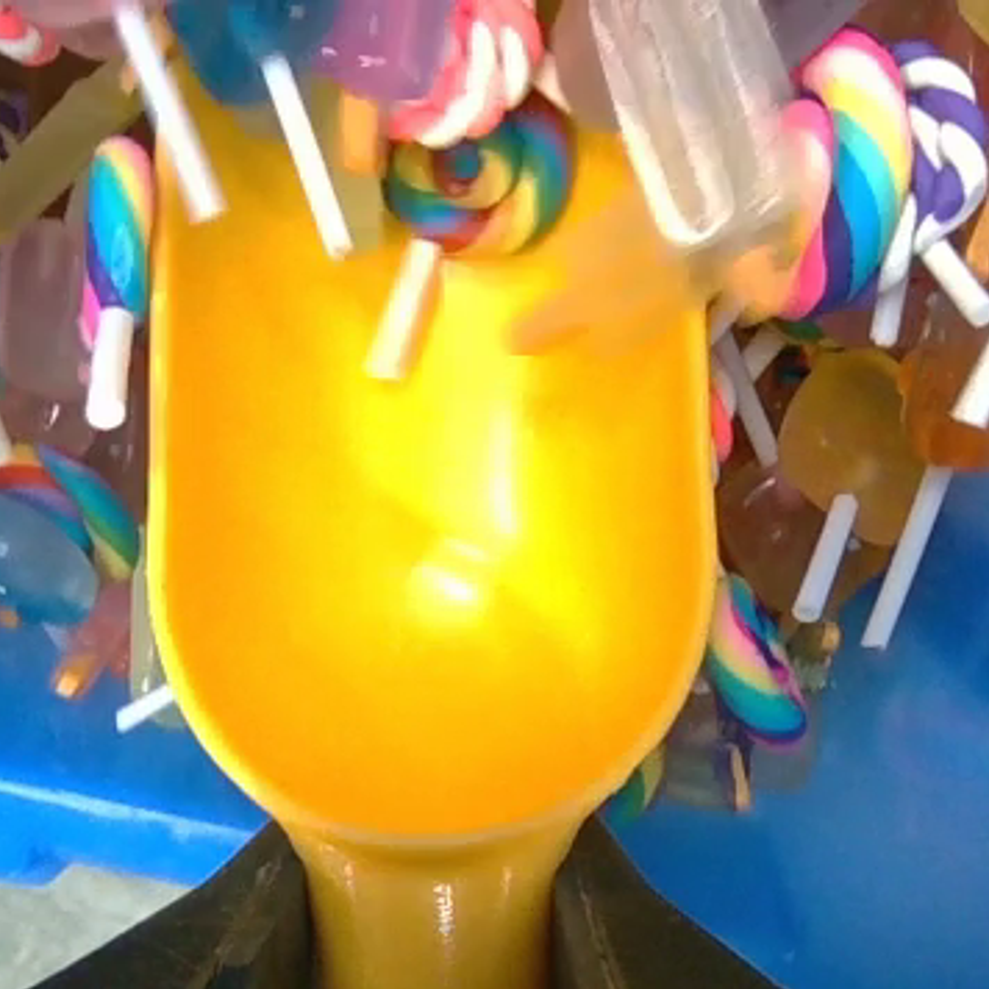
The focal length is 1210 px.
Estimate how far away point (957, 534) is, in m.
0.136
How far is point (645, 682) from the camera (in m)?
0.118
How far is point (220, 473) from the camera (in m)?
0.123
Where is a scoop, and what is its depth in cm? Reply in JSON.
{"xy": [429, 540], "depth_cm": 13.0}
